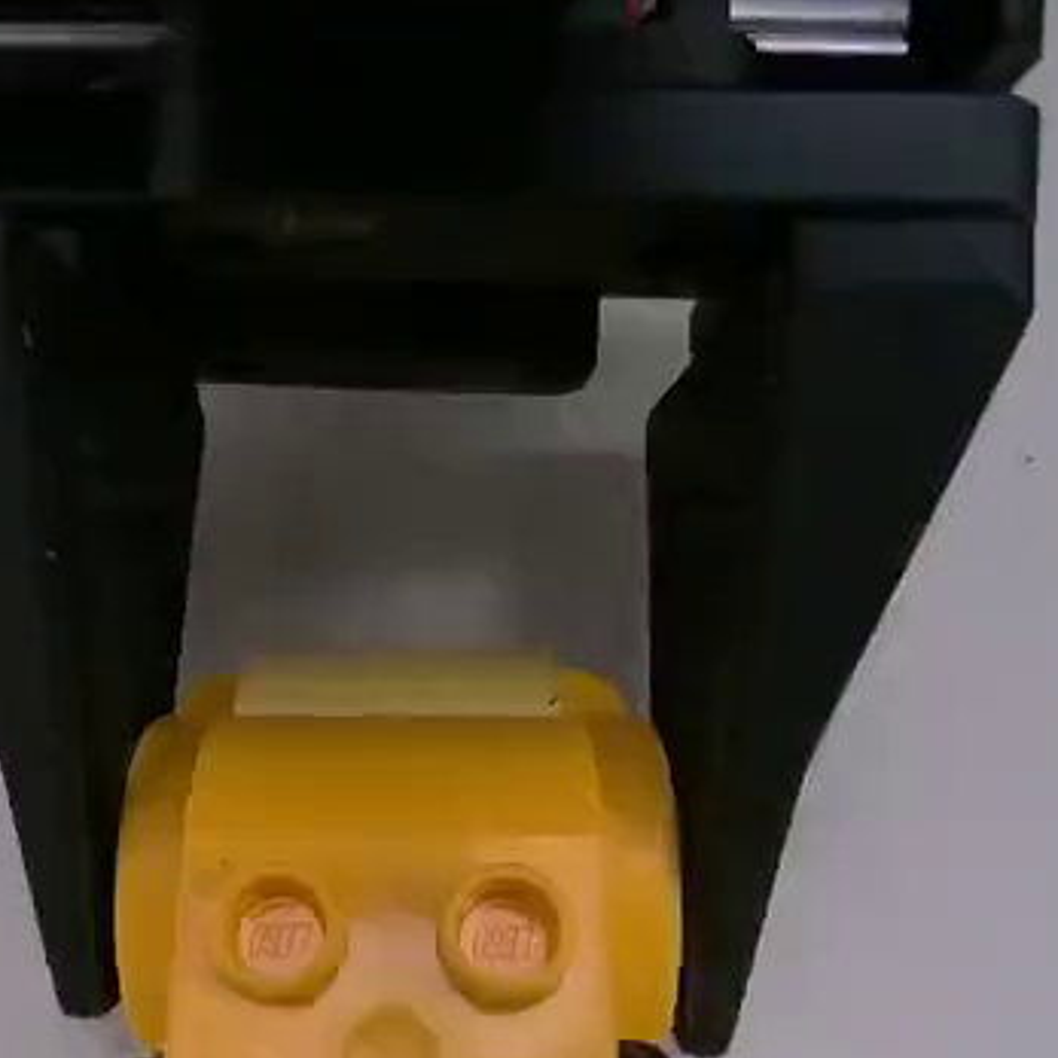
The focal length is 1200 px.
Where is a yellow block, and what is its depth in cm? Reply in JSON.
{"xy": [400, 910], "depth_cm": 8.7}
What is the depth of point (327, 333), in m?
0.128
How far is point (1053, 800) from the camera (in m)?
0.145
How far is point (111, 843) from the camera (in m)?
0.115
